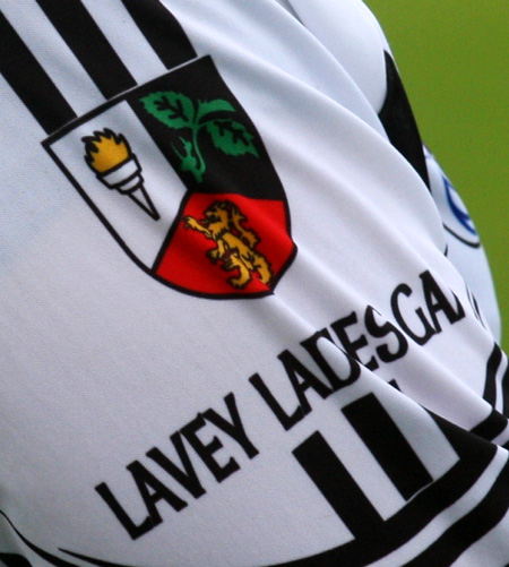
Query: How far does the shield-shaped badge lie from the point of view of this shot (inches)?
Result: About 16.7 inches
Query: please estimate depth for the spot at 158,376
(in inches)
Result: About 16.3 inches
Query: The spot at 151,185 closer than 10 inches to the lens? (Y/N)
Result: N
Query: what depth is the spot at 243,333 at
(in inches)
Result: About 16.5 inches
